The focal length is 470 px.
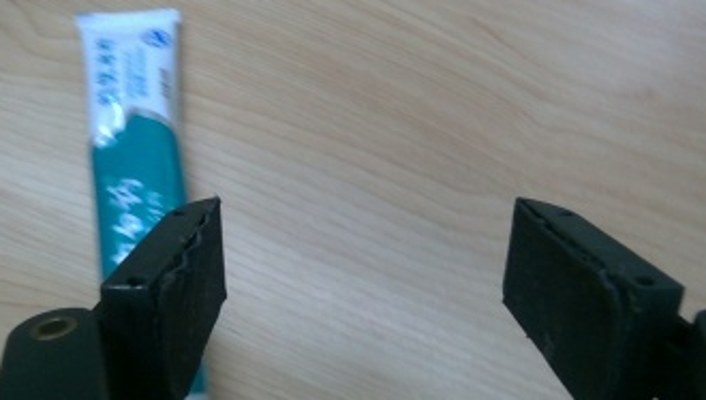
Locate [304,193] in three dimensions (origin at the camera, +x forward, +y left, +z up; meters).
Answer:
(0.200, 0.021, 0.003)

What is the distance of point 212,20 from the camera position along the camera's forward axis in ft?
0.75

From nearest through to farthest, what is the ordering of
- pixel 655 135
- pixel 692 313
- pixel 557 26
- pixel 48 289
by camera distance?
pixel 48 289, pixel 692 313, pixel 655 135, pixel 557 26

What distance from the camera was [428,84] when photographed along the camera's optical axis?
0.23 m

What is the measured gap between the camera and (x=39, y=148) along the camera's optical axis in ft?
0.63

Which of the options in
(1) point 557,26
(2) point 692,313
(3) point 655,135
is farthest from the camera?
(1) point 557,26

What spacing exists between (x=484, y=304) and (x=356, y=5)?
0.16 m

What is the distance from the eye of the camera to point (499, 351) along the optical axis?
18.6 centimetres

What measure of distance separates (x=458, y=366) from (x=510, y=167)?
0.304 ft

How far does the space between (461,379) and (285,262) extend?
0.08 meters

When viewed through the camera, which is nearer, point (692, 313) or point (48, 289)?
point (48, 289)

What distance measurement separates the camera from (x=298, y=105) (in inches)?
8.51

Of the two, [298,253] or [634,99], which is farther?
[634,99]

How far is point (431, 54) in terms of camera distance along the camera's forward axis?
0.24 metres

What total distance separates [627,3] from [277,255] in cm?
24.5

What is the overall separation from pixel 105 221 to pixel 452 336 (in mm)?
138

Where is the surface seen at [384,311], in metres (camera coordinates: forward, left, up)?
(0.186, -0.012, -0.044)

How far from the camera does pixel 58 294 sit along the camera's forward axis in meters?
0.17

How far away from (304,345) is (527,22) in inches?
8.04

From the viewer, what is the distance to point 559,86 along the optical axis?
0.791ft

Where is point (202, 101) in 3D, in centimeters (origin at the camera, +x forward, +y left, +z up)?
(21.1, 7.0, 4.5)

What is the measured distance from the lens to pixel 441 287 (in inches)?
7.59

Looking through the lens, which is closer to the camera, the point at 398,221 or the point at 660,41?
the point at 398,221
